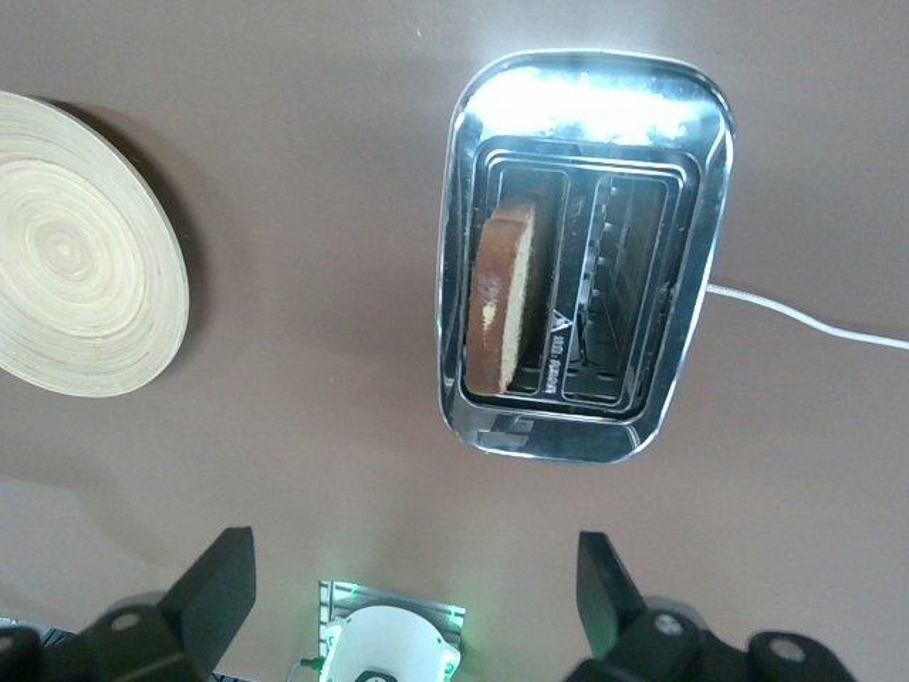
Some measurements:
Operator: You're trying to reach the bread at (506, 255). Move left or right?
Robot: Right, judging by the image.
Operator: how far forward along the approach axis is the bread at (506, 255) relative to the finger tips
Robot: 11.6 cm more.
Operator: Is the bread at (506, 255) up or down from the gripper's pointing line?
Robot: You'd move up.
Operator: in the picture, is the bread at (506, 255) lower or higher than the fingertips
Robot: In the picture, the bread at (506, 255) appears higher than the fingertips.
